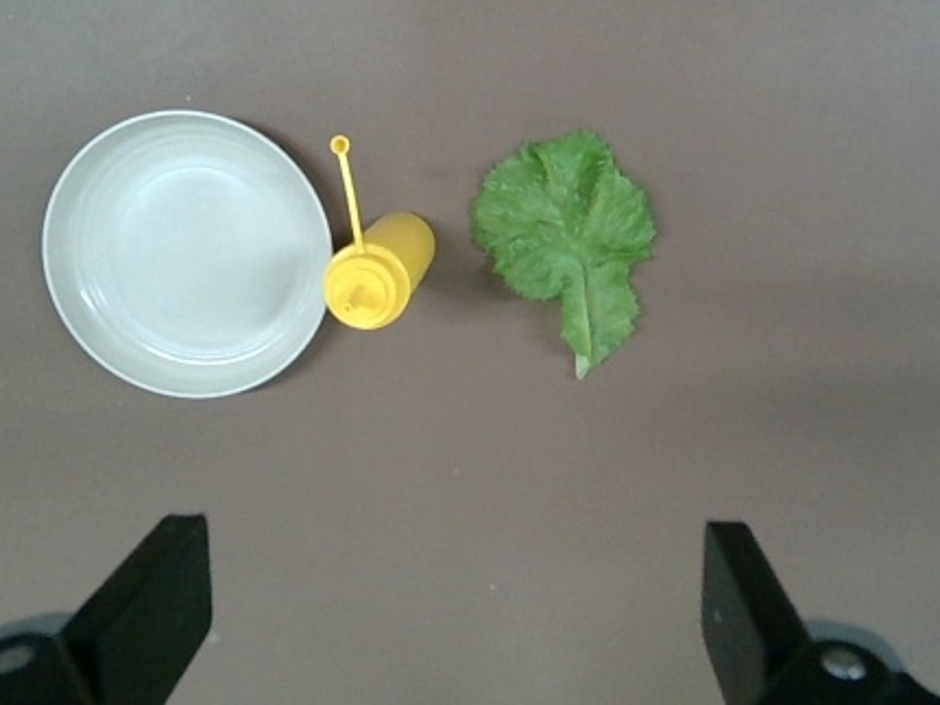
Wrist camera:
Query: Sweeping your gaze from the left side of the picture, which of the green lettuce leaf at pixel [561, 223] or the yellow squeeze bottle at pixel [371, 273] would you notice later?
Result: The green lettuce leaf.
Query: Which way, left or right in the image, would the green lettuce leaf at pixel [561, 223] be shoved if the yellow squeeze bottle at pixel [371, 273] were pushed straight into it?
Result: Right.
